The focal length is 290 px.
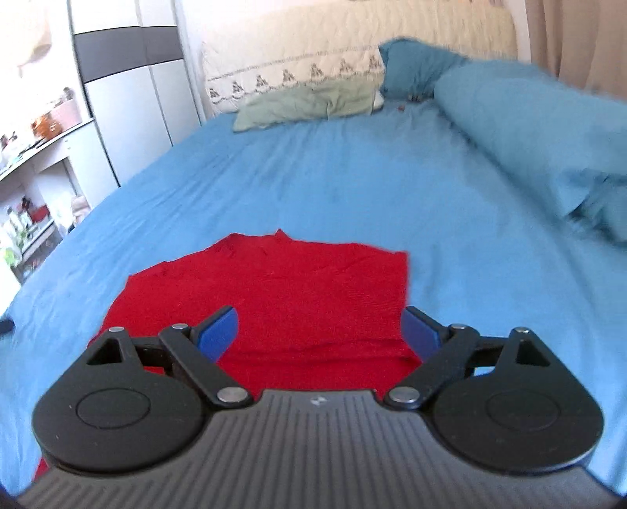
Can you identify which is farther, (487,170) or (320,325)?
(487,170)

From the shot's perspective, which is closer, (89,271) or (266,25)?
(89,271)

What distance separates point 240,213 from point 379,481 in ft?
2.10

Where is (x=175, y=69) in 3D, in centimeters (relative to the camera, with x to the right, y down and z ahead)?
(-85.7, -110.5, 134.1)

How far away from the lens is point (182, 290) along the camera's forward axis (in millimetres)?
436

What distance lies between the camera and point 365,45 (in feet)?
3.68

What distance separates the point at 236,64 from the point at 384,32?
785 millimetres

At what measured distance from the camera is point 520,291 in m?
0.31

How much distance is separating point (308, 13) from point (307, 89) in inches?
17.09

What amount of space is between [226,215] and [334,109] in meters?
0.74

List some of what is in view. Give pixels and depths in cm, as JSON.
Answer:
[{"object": "red garment", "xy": [297, 289], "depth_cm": 39.9}]

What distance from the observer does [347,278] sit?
15.47 inches

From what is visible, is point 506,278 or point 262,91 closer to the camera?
point 506,278

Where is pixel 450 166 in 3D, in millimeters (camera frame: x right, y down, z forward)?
(327, -213, 643)

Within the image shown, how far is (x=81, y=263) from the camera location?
1.886 ft

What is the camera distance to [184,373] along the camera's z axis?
0.225 ft

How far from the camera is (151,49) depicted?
1104mm

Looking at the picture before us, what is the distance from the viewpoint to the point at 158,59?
1.19 m
